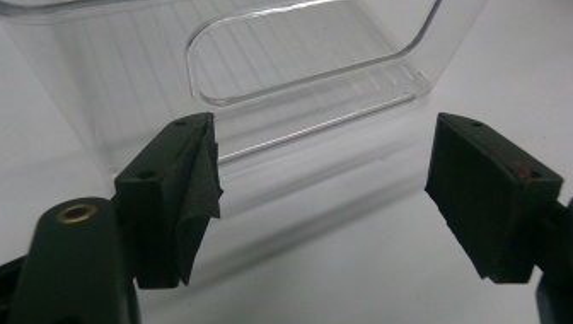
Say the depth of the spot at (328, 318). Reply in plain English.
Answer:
The camera is 5.0 inches from the spot at (328, 318).
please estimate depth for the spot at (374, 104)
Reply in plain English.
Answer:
I'd estimate 7.0 inches.
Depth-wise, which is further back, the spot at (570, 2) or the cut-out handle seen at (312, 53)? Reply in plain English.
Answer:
That would be the spot at (570, 2).
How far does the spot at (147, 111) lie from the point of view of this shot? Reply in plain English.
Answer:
4.4 inches, roughly.
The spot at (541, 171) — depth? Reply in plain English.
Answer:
Close to 2.9 inches.
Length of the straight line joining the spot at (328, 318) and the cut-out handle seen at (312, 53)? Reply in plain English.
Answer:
Best guess: 5.0 inches.
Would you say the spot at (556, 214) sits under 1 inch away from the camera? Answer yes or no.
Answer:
No
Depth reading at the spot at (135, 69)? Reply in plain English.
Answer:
Roughly 3.7 inches.
